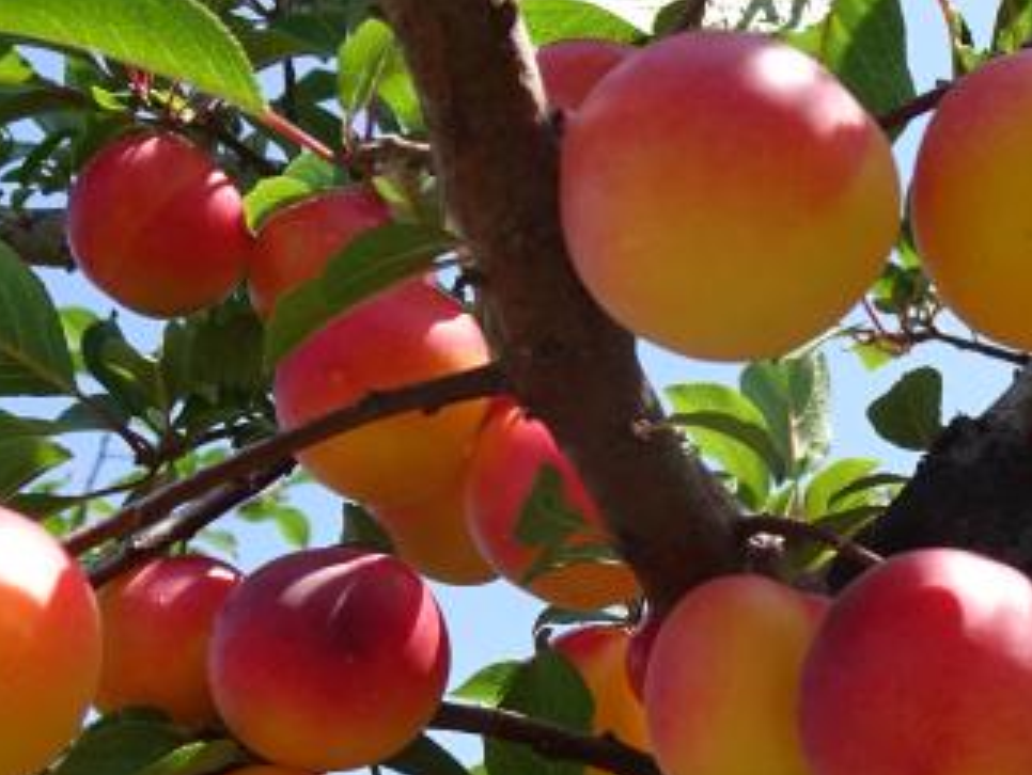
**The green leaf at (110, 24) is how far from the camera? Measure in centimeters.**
33.3cm

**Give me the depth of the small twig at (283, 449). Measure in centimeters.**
33.0cm

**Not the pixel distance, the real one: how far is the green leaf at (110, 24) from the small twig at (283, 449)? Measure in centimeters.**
6.5cm

